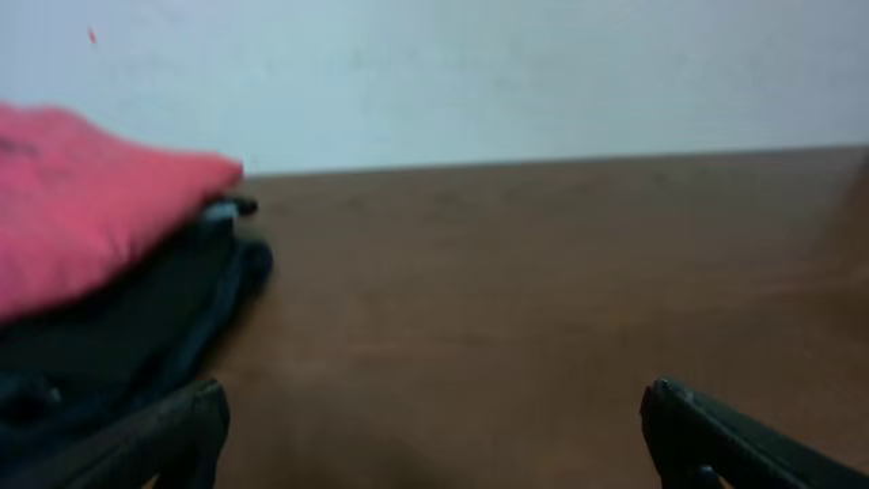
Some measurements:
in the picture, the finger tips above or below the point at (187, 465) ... above
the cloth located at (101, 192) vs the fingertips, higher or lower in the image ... higher
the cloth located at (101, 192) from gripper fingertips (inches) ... 10.7
